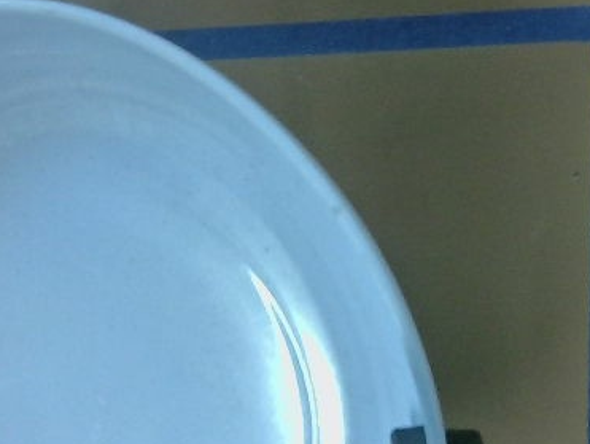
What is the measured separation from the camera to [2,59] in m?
0.19

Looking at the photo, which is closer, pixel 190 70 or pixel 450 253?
pixel 190 70

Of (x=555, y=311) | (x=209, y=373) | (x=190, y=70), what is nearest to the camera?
(x=190, y=70)

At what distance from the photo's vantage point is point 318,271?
0.19 meters

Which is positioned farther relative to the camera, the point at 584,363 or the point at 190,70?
the point at 584,363

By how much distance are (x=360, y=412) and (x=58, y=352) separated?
0.09 meters

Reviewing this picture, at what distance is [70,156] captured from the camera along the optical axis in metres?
0.20

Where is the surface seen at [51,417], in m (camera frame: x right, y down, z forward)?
(-0.067, 0.054, 0.215)

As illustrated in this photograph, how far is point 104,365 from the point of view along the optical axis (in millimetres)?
213

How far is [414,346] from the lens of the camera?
15.4 centimetres

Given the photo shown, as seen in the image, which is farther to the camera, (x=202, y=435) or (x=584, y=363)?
(x=584, y=363)

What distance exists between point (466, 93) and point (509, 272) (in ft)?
0.20

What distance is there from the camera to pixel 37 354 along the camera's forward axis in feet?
0.70

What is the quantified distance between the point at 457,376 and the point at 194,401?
0.09 meters

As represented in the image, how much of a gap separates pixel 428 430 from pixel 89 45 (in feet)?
0.40

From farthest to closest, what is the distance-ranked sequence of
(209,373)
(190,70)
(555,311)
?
(555,311), (209,373), (190,70)

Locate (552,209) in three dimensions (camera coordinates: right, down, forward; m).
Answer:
(0.080, -0.004, 0.224)

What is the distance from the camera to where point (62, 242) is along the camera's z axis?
0.21 metres

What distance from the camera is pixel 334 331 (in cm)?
19.4

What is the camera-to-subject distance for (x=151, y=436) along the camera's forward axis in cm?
21.3

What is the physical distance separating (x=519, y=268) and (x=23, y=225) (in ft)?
0.48

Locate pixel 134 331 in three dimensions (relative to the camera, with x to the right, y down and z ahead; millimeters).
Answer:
(-44, 30, 212)

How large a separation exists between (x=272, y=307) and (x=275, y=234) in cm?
2.1
